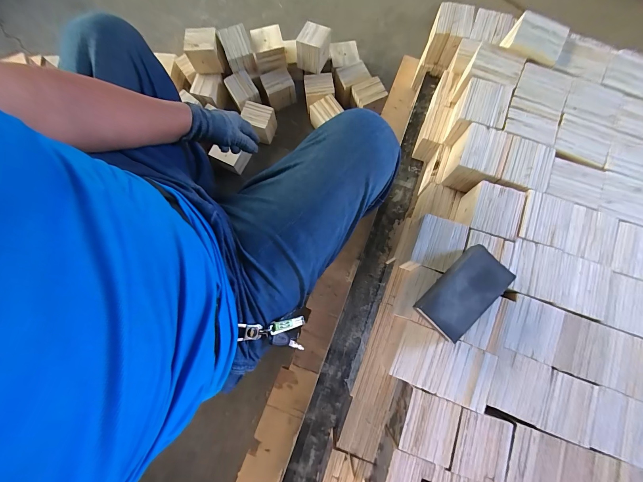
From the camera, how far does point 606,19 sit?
48.77 inches

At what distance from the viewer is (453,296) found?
445 mm

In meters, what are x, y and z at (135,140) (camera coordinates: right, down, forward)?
(-0.285, -0.154, 0.450)

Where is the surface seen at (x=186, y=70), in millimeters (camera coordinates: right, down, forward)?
(-436, -550, 945)

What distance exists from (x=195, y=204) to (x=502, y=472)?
59.1cm

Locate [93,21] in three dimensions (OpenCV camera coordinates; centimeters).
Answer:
(-38.3, -36.9, 49.2)

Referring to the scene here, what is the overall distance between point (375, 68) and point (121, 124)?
0.952 metres

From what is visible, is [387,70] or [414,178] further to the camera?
[387,70]

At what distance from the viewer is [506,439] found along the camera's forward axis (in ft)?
1.457

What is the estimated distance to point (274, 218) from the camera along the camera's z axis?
0.430m

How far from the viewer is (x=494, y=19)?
2.334 ft

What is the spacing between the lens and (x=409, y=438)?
1.454ft

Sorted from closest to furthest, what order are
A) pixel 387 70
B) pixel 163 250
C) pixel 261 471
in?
pixel 163 250, pixel 261 471, pixel 387 70

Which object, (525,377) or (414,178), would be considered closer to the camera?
(525,377)

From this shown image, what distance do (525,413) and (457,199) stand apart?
387mm

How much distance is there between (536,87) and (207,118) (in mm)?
626

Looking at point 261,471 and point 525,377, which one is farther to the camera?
point 261,471

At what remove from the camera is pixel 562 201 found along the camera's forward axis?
20.24 inches

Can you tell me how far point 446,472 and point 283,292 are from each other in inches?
14.22

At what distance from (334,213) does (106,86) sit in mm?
368

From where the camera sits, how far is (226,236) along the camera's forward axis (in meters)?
0.419

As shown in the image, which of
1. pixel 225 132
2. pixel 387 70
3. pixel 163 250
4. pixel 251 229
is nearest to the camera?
pixel 163 250

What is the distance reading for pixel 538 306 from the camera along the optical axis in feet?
1.558
